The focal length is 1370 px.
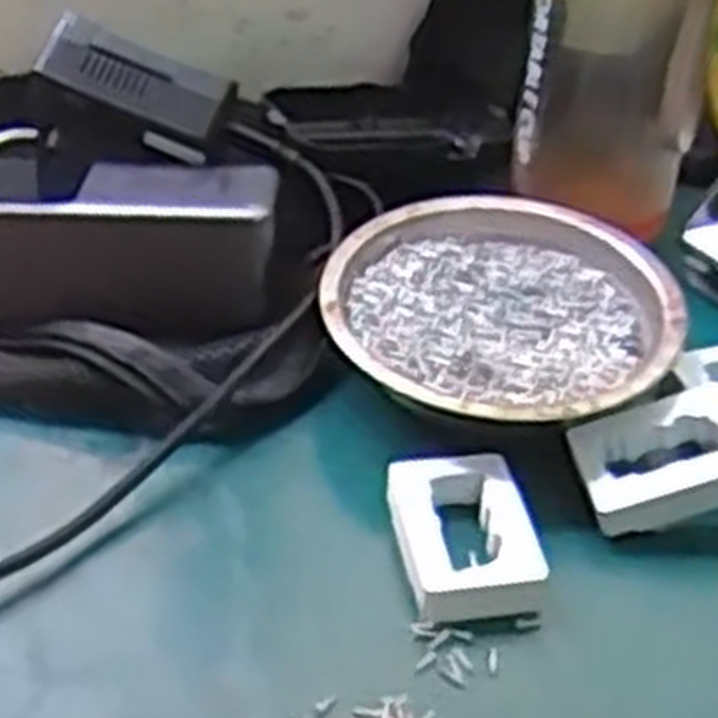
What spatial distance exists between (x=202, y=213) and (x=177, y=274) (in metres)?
0.03

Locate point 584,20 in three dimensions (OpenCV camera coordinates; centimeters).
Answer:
(10.7, -16.0, 64.6)

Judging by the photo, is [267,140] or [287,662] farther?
[267,140]

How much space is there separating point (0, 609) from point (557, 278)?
0.24m

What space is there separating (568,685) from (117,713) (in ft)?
0.44

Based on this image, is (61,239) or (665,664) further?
(61,239)

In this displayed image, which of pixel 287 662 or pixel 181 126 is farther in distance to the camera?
pixel 181 126

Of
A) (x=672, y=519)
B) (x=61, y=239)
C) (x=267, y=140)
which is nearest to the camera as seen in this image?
(x=672, y=519)

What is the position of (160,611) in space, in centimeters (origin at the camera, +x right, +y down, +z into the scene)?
(-6.3, 7.9, 43.5)

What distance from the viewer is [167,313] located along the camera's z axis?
1.748 ft

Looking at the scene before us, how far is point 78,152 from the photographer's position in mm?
555

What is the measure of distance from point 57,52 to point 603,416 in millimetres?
258

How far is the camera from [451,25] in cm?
63.0

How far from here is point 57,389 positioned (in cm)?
49.9

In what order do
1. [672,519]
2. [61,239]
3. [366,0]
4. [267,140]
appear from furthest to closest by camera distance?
[366,0] > [267,140] > [61,239] > [672,519]

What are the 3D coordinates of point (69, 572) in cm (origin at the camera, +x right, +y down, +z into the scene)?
(-9.2, 6.8, 43.9)

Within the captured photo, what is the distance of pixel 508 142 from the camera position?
604 mm

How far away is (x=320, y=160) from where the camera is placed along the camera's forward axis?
0.57 meters

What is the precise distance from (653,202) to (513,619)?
8.85 inches

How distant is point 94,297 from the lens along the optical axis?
531 mm

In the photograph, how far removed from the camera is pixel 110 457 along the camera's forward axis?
19.37 inches

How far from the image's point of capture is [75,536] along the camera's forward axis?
0.45 m

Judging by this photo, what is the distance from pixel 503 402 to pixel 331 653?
0.11 metres
